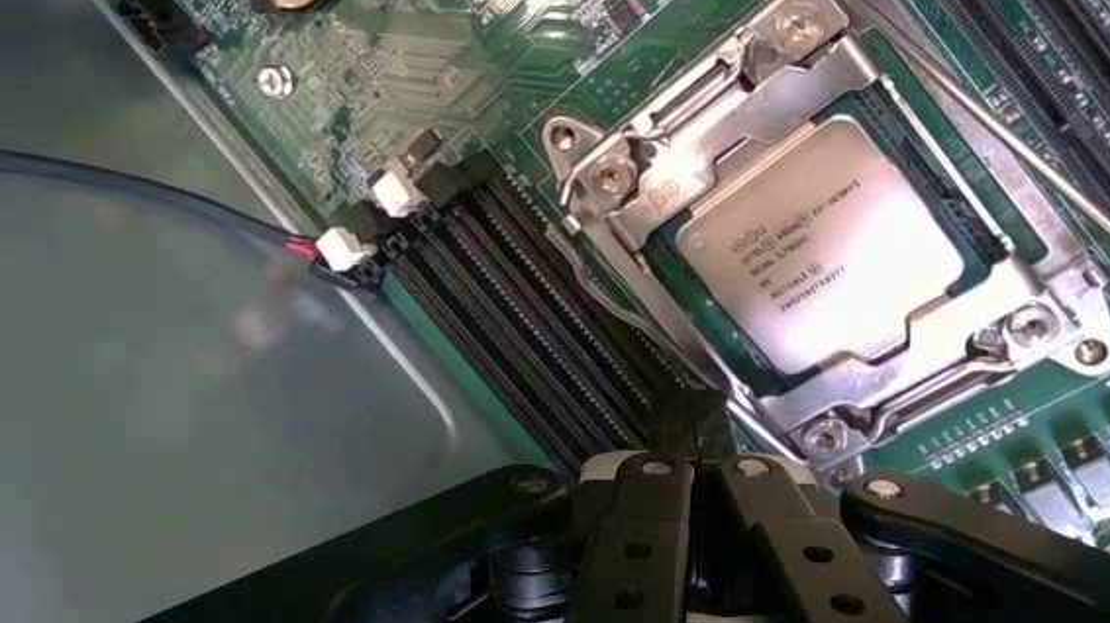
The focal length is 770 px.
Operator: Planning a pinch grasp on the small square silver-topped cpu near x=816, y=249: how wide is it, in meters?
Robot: Approx. 0.043 m.
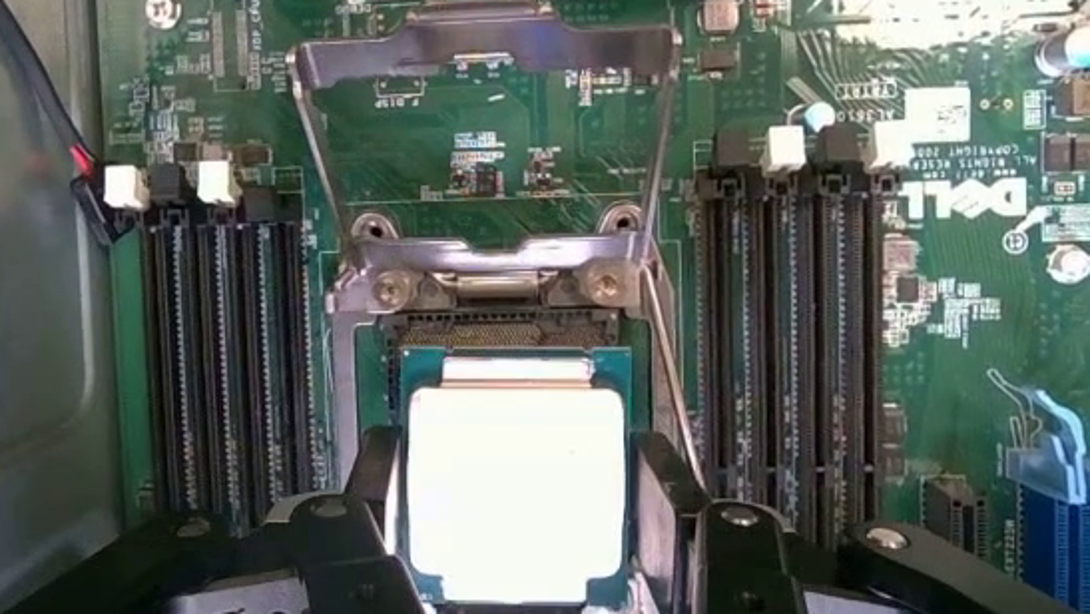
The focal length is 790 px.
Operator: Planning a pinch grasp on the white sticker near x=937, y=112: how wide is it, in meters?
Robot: Approx. 0.013 m.
